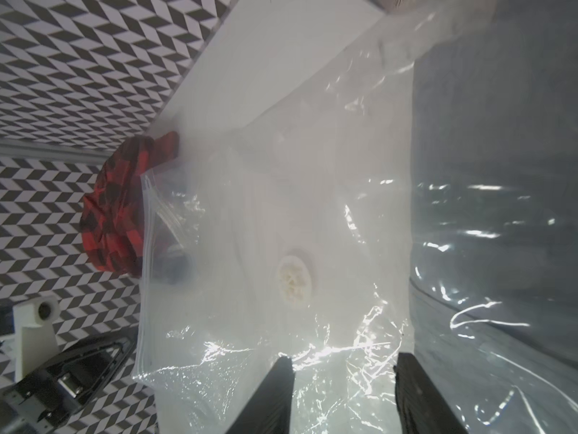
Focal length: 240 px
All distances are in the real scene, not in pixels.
- How far off is the spot at pixel column 403, row 208 from the spot at pixel column 126, row 317?
- Taking depth into account, the spot at pixel column 126, row 317 and the spot at pixel column 403, row 208 are 0.863 m apart.
- How far back from the lens is the spot at pixel column 242, row 68?
- The distance between the lens and the spot at pixel column 242, row 68 is 0.295 m.
- Which is closer to the camera if you compare the spot at pixel column 55, row 193 and the spot at pixel column 415, row 245?
- Comparing the spot at pixel column 55, row 193 with the spot at pixel column 415, row 245, the nearer to the camera is the spot at pixel column 415, row 245.
- whats closer to the camera the spot at pixel column 184, row 61 or the spot at pixel column 126, row 317
- Of the spot at pixel column 184, row 61 and the spot at pixel column 126, row 317, the camera is closer to the spot at pixel column 184, row 61.
